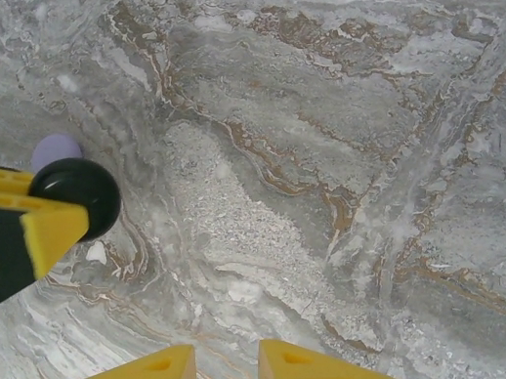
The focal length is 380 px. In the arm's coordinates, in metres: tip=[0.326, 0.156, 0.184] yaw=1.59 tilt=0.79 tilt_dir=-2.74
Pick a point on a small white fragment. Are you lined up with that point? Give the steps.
Small white fragment: pixel (96, 253)
Spot straight below the gripper: (319, 336)
Error right in the image ≈ -0.179 m
Error up in the image ≈ 0.067 m
Image right, in the arm's axes = (cos(yaw), sin(yaw)) = (cos(1.59), sin(1.59)) = (-0.019, 1.000)
Image up, in the arm's axes = (-sin(yaw), cos(yaw)) = (-1.000, -0.019)
Move = error right × image right + error up × image up = -0.179 × (-0.019, 1.000) + 0.067 × (-1.000, -0.019) = (-0.064, -0.180) m
Target = tip + move = (0.326, 0.156) + (-0.064, -0.180) = (0.262, -0.024) m
Length of the move = √((-0.064)² + (-0.180)²) = 0.191 m
Lined up (within 0.02 m)? 0.191 ≥ 0.02, so no
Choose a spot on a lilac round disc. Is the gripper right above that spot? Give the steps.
Lilac round disc: pixel (57, 147)
Spot straight below the gripper: (319, 336)
Error right in the image ≈ -0.211 m
Error up in the image ≈ 0.162 m
Image right, in the arm's axes = (cos(yaw), sin(yaw)) = (cos(1.59), sin(1.59)) = (-0.019, 1.000)
Image up, in the arm's axes = (-sin(yaw), cos(yaw)) = (-1.000, -0.019)
Move = error right × image right + error up × image up = -0.211 × (-0.019, 1.000) + 0.162 × (-1.000, -0.019) = (-0.158, -0.214) m
Target = tip + move = (0.326, 0.156) + (-0.158, -0.214) = (0.168, -0.058) m
Length of the move = √((-0.158)² + (-0.214)²) = 0.266 m
Lined up (within 0.02 m)? 0.266 ≥ 0.02, so no
